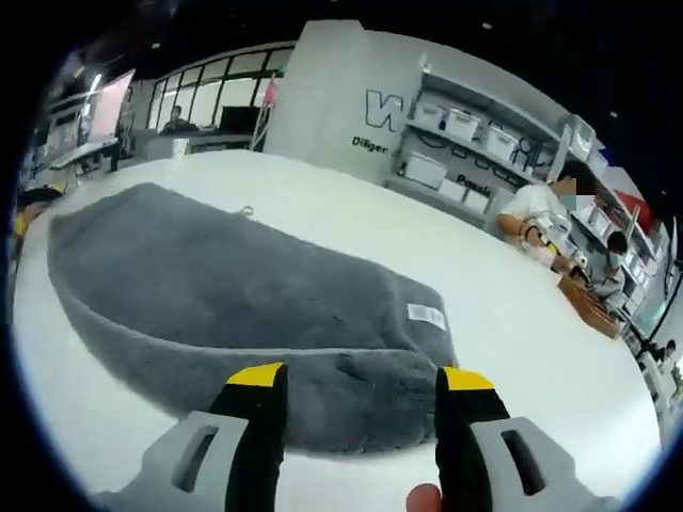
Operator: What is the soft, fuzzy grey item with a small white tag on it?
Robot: A grey towel or cloth
Operator: How far off is the point at (504, 196) from whoever took this picture (cm)?
Robot: ~114.0 centimeters
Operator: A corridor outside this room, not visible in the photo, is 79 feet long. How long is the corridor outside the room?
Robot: The corridor is 79 feet long.
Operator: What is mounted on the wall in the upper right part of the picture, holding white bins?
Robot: It is a set of white shelves.
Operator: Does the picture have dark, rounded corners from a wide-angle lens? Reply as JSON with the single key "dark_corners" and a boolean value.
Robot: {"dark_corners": true}
